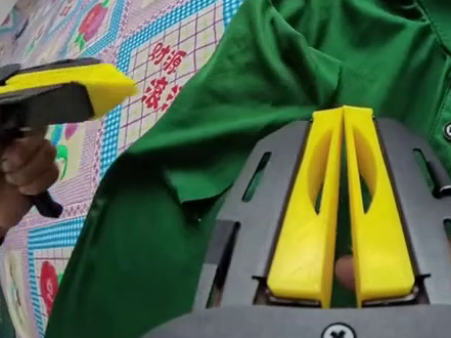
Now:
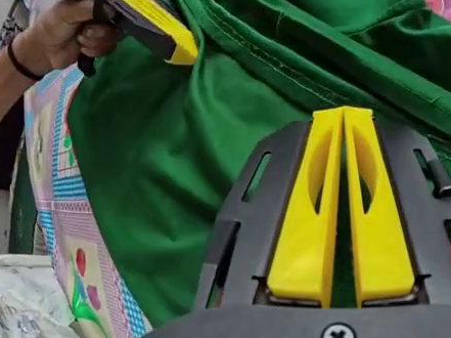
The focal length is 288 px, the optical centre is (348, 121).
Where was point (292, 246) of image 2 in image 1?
moved
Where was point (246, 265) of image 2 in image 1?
on the gripper
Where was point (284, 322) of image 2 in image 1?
on the gripper
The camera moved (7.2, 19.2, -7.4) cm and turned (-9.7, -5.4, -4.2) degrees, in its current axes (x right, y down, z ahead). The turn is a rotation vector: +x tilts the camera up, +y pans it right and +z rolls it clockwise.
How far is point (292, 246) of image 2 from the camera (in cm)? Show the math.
Match in image 1: it moved, so can't triangulate
Depth ≈ 6.9 cm
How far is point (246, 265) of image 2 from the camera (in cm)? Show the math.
Match in image 1: it moves with the camera, so can't triangulate
Depth ≈ 6.3 cm
